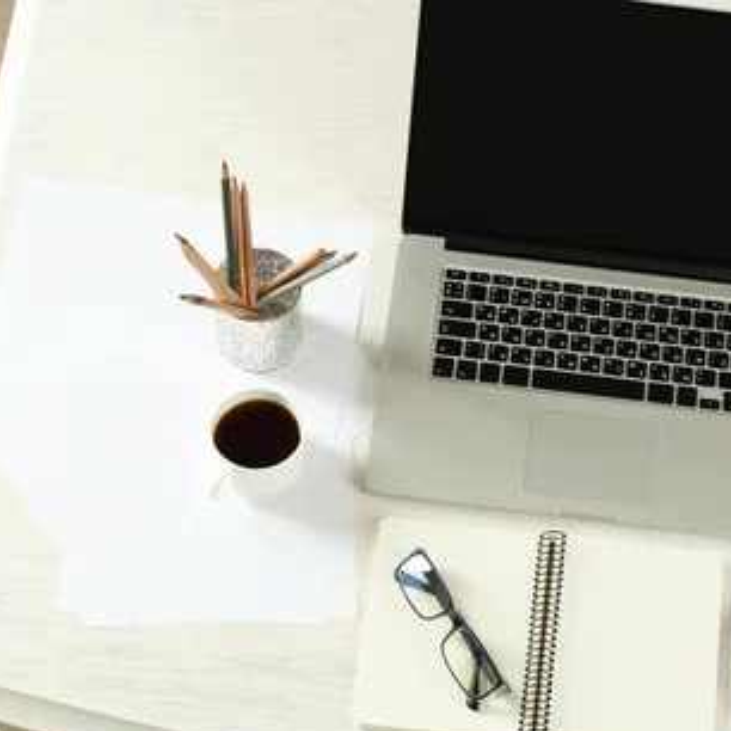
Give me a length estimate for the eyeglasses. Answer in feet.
0.4 ft
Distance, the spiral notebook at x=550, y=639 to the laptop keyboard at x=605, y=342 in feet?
0.9 ft
